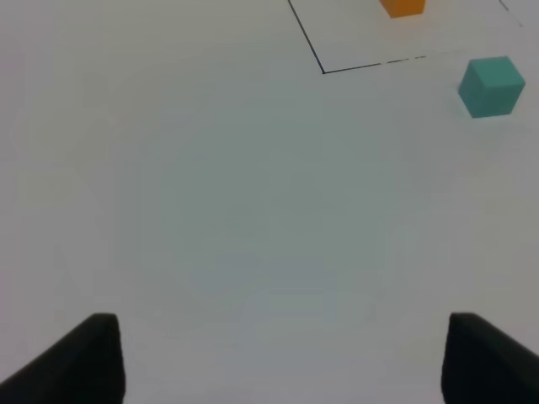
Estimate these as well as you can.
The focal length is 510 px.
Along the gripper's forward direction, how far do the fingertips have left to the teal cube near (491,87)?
Approximately 38.2 centimeters
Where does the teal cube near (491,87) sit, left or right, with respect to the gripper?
Right
